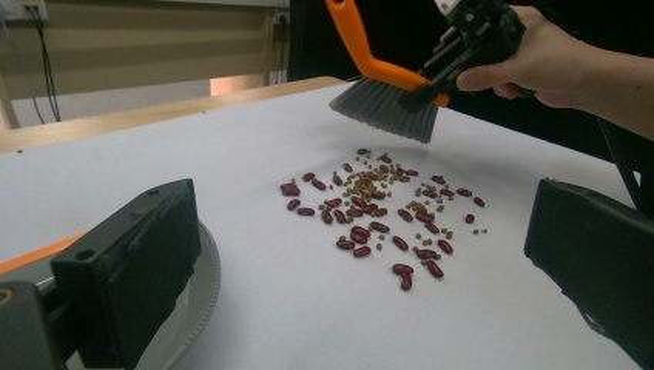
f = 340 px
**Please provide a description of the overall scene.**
A mixture of beans is scattered across a pale tabletop, while a hand at the upper right holds a device gripping a brush above them. Dark gripper jaws appear at the left and right edges, and part of a round, light-coloured object is visible at the lower left. A wall and some cables can be seen in the background.

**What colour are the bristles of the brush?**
Grey.

**Depth of point <242, 45> from the viewer?**
Maybe 167.9 cm.

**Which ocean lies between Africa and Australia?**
The Indian Ocean lies between Africa and Australia.

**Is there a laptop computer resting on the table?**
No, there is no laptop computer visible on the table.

